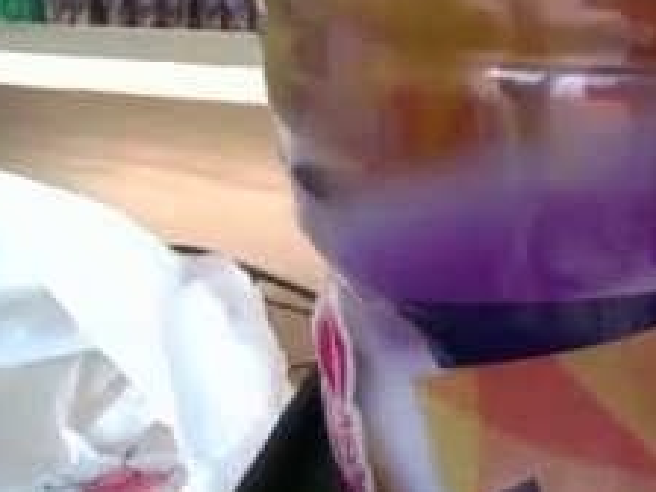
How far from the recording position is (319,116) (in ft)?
0.23

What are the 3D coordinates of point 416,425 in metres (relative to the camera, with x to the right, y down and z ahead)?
(0.007, 0.014, 0.072)

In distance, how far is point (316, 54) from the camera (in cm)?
6.7

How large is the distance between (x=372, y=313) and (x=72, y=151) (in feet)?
2.39

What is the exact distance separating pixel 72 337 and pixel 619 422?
514 millimetres

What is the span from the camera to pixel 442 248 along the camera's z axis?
0.06m

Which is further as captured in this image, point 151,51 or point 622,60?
point 151,51

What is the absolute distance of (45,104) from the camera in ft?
2.50

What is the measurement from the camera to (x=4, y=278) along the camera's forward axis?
0.52m

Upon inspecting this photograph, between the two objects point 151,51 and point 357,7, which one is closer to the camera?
point 357,7

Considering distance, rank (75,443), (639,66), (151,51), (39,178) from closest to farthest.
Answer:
1. (639,66)
2. (75,443)
3. (151,51)
4. (39,178)

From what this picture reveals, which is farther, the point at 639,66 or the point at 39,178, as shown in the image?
the point at 39,178

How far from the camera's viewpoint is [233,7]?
6.655 ft

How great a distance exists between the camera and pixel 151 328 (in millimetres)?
471

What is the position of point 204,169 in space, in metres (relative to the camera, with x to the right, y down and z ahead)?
(-0.082, -0.052, 0.722)

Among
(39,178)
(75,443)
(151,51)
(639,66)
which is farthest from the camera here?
(39,178)

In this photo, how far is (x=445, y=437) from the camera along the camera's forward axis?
70 mm

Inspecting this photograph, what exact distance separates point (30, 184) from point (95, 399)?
4.89 inches

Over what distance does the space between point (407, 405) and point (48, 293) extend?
467 millimetres

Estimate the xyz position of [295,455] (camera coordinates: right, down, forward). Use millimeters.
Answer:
(-3, 21, 97)

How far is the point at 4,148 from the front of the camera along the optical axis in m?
0.80

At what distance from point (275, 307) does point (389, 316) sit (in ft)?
2.00
